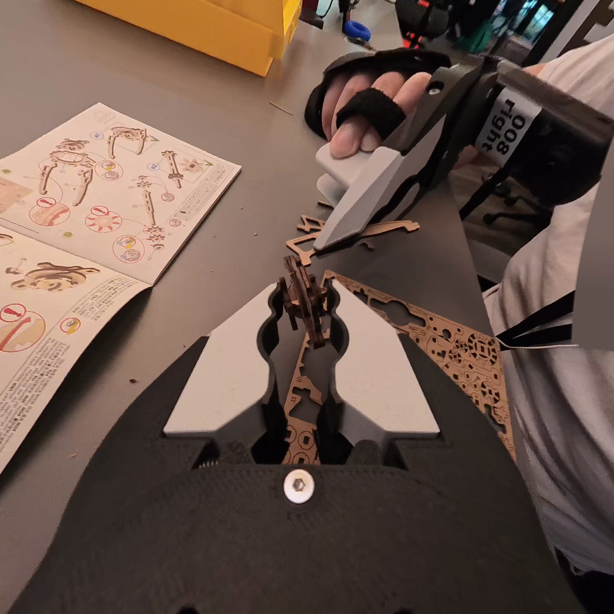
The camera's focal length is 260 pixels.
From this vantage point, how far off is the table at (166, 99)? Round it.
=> 27 cm
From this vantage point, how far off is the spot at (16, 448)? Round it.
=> 12 cm
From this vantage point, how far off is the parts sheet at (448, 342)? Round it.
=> 23 cm
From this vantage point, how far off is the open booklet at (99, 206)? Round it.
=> 19 cm
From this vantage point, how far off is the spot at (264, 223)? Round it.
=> 23 cm
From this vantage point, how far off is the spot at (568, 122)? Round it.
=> 15 cm
